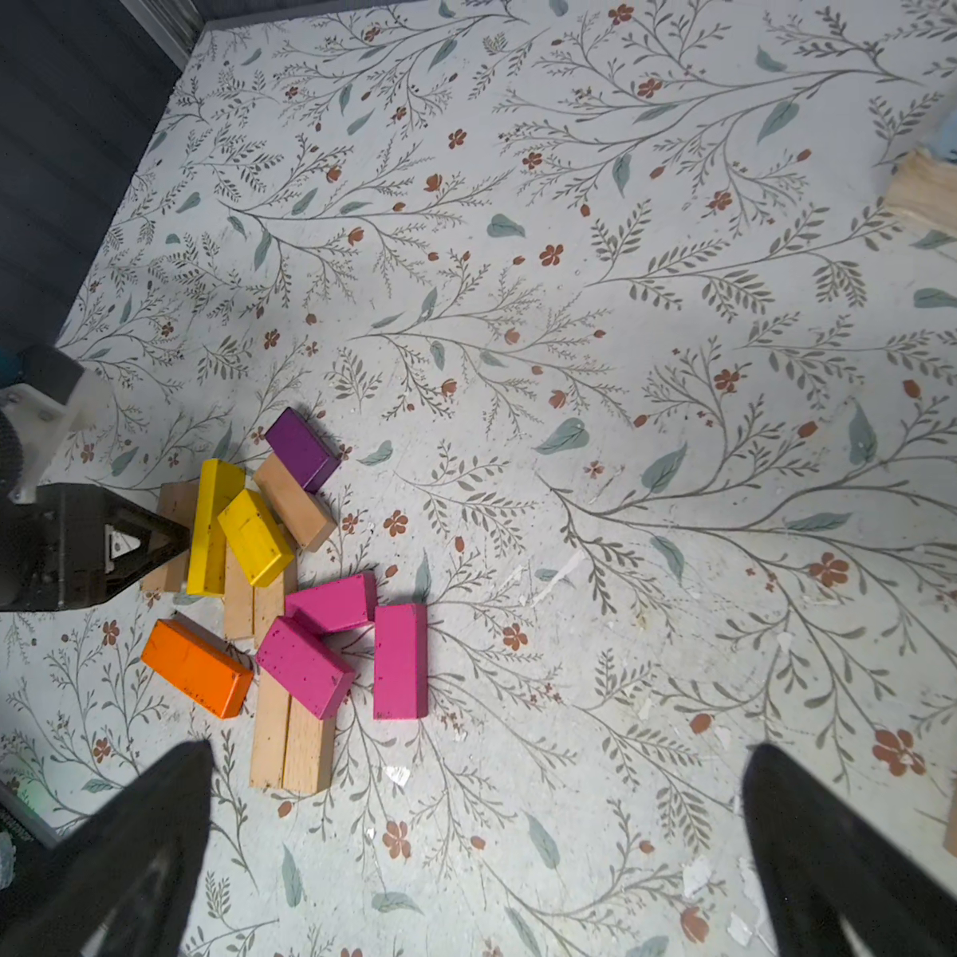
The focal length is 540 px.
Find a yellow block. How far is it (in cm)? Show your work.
Pixel: (220, 486)
Edges: (201, 595), (225, 462)
Size in pixels = sqrt((225 - 201)**2 + (595 - 462)**2) = 135 px
Actual size ~ 9.0 cm
Distance from the camera = focal length * actual size / size in pixels = 540 * 9.0 / 135 = 36.0 cm
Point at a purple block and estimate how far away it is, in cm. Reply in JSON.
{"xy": [300, 450], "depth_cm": 38.3}
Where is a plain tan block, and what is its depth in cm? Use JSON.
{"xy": [294, 506], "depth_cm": 37.2}
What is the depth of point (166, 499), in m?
0.418
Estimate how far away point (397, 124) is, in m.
0.461
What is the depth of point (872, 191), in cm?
30.6
